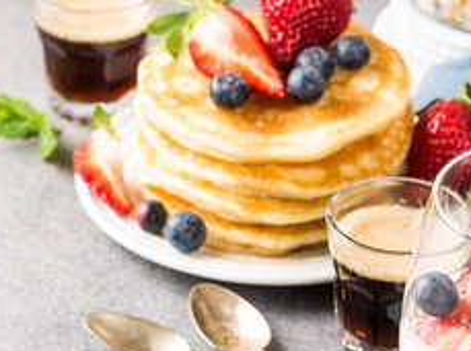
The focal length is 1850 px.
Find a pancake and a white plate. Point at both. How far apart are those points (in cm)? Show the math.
Pancake: pixel (272, 115), depth ≈ 65.8 cm
White plate: pixel (202, 257), depth ≈ 67.4 cm
Difference in the image plane ≈ 5.5 cm
Depth difference = 67.4 - 65.8 = 1.6 cm
Straight-line distance = √(difference in the image plane² + depth difference²) = √(5.5² + 1.6²) = 5.7 cm
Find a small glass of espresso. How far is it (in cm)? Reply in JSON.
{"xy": [373, 261], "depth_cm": 61.9}
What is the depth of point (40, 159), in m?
0.752
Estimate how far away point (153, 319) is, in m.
0.665
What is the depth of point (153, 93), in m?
0.678
